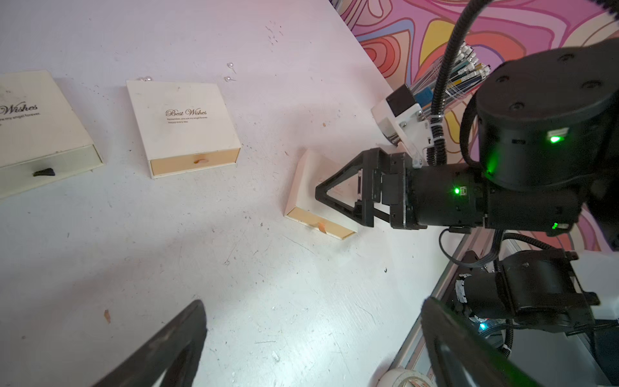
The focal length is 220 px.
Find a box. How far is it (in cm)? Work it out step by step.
Location: (188, 133)
Endpoints: (140, 133), (226, 110)
Size in the image = √((226 - 140)² + (133 - 110)²) = 89 px
Actual size ≈ 9.0 cm
Depth = focal length · actual size / size in the image = 220 · 9.0 / 89 = 22.2 cm
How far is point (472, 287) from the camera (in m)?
0.347
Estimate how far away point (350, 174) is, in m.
0.219
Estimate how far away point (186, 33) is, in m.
0.330
